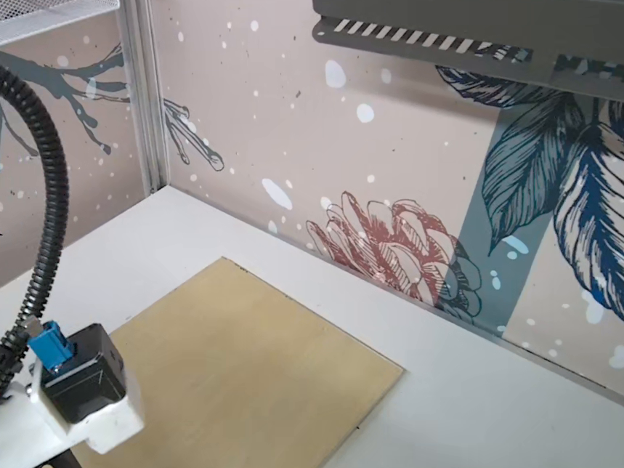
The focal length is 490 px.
[request] Which of the point at 179,149 and the point at 2,161 is the camera farther from?
[reply] The point at 179,149.
[request] In the actual world, the point at 191,382 is how far from the point at 179,149? Round it.
[reply] 48 centimetres.
[request] how far away is the point at 189,421 from the point at 2,161
Round it.
[reply] 47 centimetres.
